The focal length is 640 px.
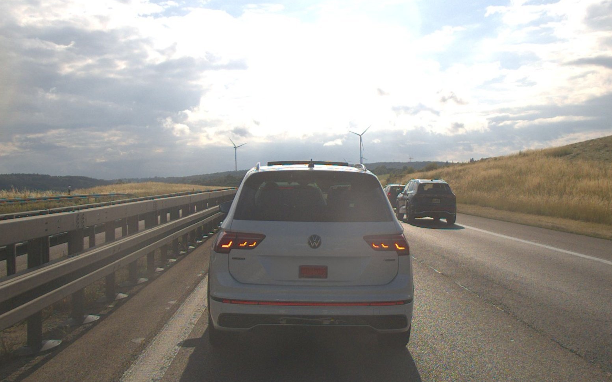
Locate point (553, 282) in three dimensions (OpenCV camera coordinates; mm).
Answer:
(3825, 1347, 9917)

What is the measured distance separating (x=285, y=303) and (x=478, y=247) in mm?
10969

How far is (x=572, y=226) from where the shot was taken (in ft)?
76.8

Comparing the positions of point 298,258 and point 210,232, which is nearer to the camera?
point 298,258

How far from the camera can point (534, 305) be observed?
7990 millimetres

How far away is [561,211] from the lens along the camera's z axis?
97.7ft

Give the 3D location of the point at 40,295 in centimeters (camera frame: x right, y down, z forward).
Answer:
(-218, 82, 520)

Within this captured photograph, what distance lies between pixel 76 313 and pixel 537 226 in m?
20.0

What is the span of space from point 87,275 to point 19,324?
167cm

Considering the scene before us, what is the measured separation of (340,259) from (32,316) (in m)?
2.49

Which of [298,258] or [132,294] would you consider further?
[132,294]

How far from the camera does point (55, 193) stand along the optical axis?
156ft

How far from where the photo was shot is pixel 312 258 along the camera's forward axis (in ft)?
16.8

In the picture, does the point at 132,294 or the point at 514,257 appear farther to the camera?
the point at 514,257

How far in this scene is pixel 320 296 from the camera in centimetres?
522

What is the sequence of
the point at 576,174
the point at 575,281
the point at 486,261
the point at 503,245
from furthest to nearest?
the point at 576,174 → the point at 503,245 → the point at 486,261 → the point at 575,281

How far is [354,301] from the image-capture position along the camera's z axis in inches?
198

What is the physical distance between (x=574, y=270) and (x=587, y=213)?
17368mm

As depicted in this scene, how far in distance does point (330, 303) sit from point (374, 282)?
0.39m

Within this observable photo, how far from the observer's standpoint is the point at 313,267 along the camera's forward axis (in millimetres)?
5057

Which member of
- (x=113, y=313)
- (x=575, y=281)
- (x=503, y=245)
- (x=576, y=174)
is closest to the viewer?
(x=113, y=313)

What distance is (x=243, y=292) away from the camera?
5260 millimetres

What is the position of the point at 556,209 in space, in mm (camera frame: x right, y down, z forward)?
(11969, 824, 30573)
